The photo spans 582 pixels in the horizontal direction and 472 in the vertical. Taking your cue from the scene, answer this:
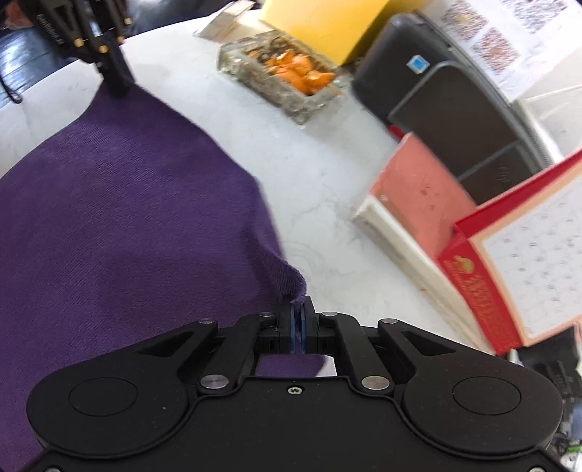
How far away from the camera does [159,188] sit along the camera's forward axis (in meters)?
0.19

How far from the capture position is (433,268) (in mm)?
239

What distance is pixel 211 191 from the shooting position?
0.667 ft

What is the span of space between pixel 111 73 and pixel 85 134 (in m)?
0.06

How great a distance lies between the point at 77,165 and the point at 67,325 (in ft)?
0.41

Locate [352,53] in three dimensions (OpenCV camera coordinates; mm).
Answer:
(95, -288, 349)

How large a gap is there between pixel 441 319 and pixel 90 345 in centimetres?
32.7

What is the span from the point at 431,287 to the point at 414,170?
5.31 inches

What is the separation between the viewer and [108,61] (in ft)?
0.45

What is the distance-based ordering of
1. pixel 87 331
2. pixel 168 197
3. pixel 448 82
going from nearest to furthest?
pixel 87 331
pixel 168 197
pixel 448 82

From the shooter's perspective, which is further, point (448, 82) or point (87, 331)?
point (448, 82)

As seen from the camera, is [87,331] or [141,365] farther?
[87,331]

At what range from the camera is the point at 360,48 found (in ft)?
1.14

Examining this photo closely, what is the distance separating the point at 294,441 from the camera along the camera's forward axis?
0.126ft

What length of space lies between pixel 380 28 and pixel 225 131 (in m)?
0.30

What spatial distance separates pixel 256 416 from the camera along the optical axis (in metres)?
0.04

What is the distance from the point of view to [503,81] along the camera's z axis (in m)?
0.26

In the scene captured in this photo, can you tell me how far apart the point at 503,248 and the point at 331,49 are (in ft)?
1.21

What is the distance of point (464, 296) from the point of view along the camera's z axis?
0.24 meters

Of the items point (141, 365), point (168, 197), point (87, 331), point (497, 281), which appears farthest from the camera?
point (497, 281)

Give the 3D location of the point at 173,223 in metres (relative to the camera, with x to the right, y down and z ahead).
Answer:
(-0.083, -0.009, 0.182)

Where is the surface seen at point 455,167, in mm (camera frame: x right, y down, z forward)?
(228, -97, 320)

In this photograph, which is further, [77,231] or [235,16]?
[235,16]
